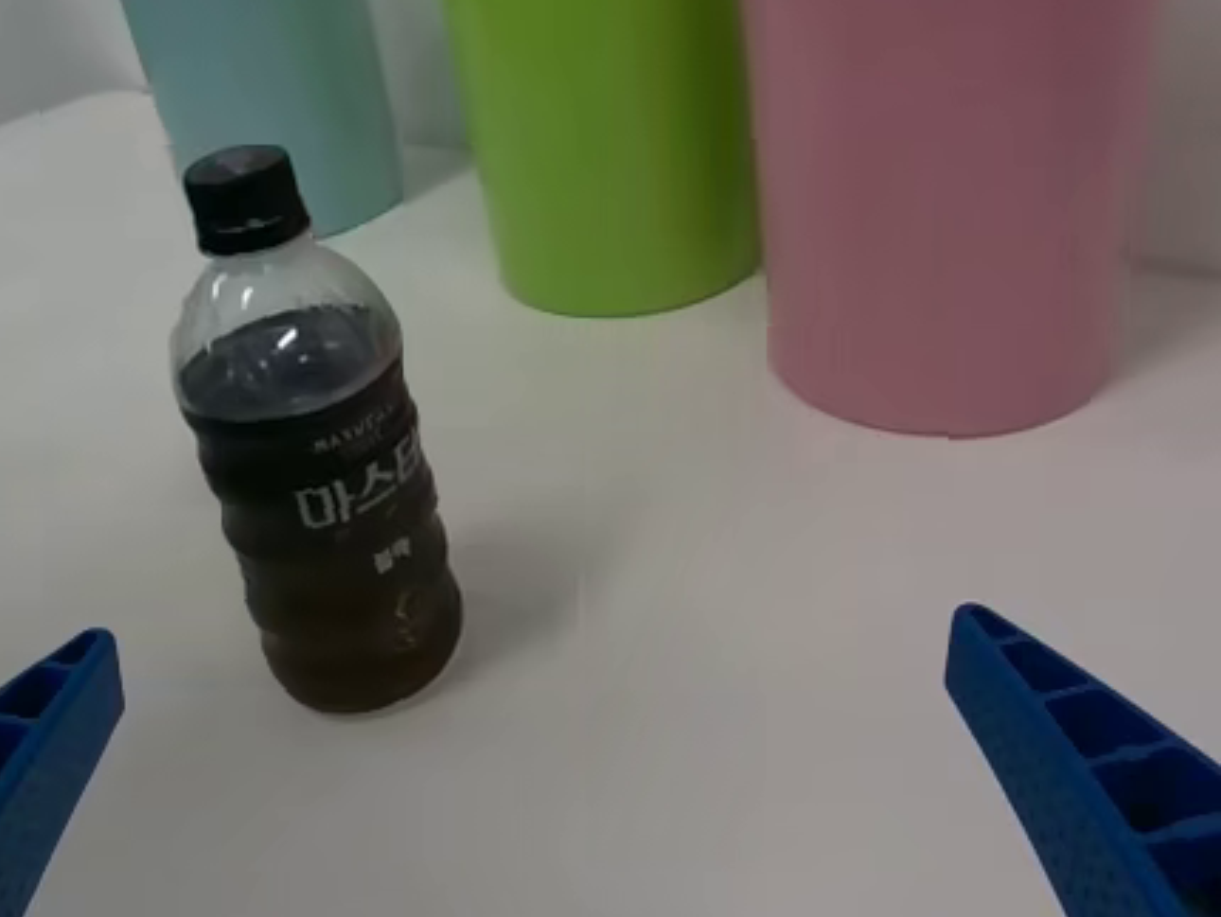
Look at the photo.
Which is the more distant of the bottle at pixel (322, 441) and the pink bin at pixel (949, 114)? pink bin
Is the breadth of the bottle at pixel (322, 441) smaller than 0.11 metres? Yes
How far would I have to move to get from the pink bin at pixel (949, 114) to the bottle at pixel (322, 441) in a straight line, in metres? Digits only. 0.247
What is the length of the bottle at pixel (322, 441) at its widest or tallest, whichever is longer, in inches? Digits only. 7.3
